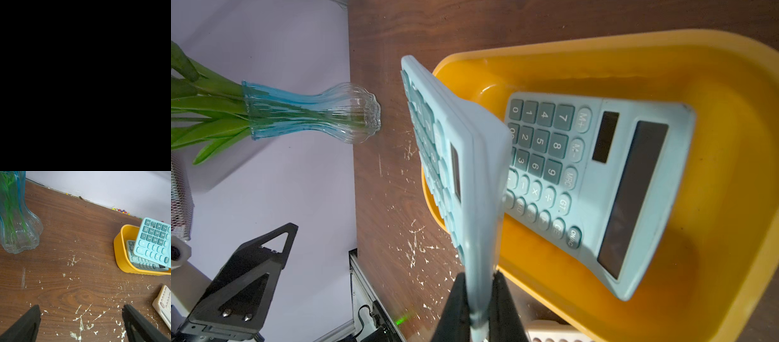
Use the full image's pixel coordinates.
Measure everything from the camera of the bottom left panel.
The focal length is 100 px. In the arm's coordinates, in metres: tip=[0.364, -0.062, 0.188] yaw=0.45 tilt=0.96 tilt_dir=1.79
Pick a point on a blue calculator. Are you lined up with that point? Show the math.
Blue calculator: at (157, 242)
Where the gripper would land if it went straight down: (58, 307)
Gap right in the image ≈ 0.260 m
Gap up in the image ≈ 0.161 m
Image right, in the arm's axes = (cos(yaw), sin(yaw)) = (cos(0.45), sin(0.45)) = (0.900, 0.435)
Image up, in the arm's axes = (-sin(yaw), cos(yaw)) = (-0.435, 0.900)
Move = gap right * image right + gap up * image up = 0.260 * (0.900, 0.435) + 0.161 * (-0.435, 0.900) = (0.164, 0.258) m
Goal = tip + move = (0.364, -0.062) + (0.164, 0.258) = (0.528, 0.196) m
Distance to move = sqrt(0.164^2 + 0.258^2) = 0.306 m
Lined up (within 0.02 m)? 0.306 >= 0.02, so no
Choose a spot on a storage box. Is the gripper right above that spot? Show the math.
Storage box: at (120, 257)
Where the gripper would land if it went straight down: (58, 307)
Gap right in the image ≈ 0.183 m
Gap up in the image ≈ 0.138 m
Image right, in the arm's axes = (cos(yaw), sin(yaw)) = (cos(0.45), sin(0.45)) = (0.900, 0.435)
Image up, in the arm's axes = (-sin(yaw), cos(yaw)) = (-0.435, 0.900)
Move = gap right * image right + gap up * image up = 0.183 * (0.900, 0.435) + 0.138 * (-0.435, 0.900) = (0.105, 0.204) m
Goal = tip + move = (0.364, -0.062) + (0.105, 0.204) = (0.469, 0.142) m
Distance to move = sqrt(0.105^2 + 0.204^2) = 0.229 m
Lined up (within 0.02 m)? 0.229 >= 0.02, so no
